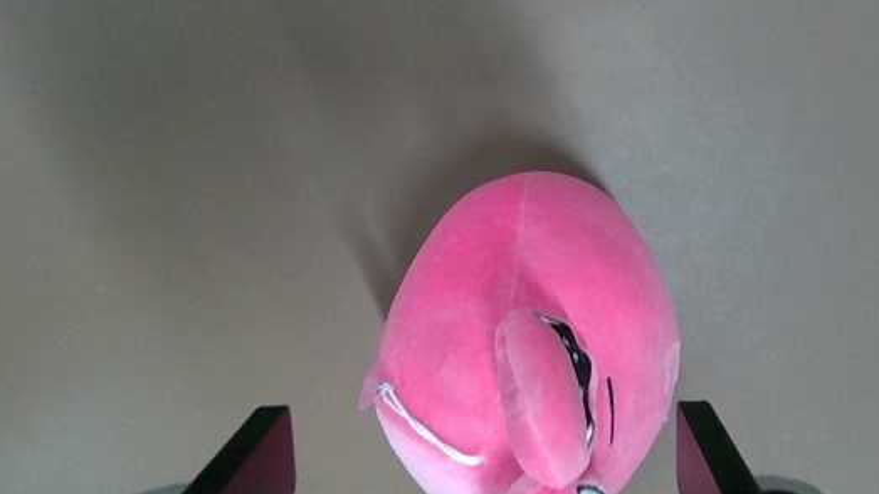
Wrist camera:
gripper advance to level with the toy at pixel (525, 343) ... 66 mm
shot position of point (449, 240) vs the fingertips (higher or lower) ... higher
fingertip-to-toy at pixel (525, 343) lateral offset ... right 10 mm
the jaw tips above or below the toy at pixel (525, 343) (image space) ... below
